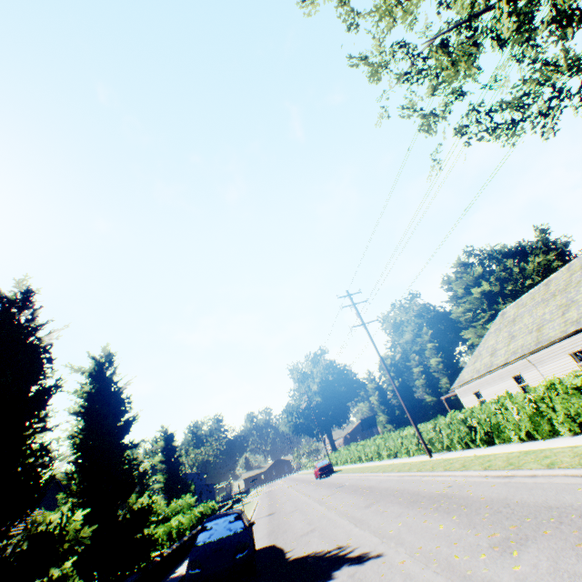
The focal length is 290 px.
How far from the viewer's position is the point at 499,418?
40.8ft

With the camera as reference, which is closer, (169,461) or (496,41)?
(496,41)

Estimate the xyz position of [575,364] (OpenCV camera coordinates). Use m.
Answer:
(17.32, 4.46, 17.73)

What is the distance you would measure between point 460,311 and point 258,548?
179 ft

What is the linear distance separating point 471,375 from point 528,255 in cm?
5982

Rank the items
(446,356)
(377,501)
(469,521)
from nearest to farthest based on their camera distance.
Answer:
(469,521) < (377,501) < (446,356)

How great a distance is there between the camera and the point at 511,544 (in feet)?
16.2

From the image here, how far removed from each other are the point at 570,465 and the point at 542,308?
1852 cm

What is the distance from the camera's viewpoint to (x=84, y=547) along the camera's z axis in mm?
11453

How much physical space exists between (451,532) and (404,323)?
65159 mm

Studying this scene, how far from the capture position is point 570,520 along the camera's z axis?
16.3 feet

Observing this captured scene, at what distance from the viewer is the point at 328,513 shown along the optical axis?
43.1 ft

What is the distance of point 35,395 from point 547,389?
55.0 feet

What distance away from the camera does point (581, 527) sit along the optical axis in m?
4.63

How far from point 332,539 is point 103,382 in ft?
42.1

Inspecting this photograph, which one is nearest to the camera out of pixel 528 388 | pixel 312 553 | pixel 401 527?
pixel 401 527

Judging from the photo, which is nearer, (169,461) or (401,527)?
(401,527)

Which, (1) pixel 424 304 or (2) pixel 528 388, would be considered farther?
(1) pixel 424 304

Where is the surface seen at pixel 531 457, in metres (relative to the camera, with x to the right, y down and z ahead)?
(7.48, 5.19, 9.05)

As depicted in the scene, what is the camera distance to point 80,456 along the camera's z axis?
42.1 ft

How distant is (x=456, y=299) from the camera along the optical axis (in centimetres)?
5650

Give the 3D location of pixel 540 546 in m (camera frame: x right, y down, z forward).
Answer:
(3.89, 3.99, 4.54)

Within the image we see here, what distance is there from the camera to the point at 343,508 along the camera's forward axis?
12898mm
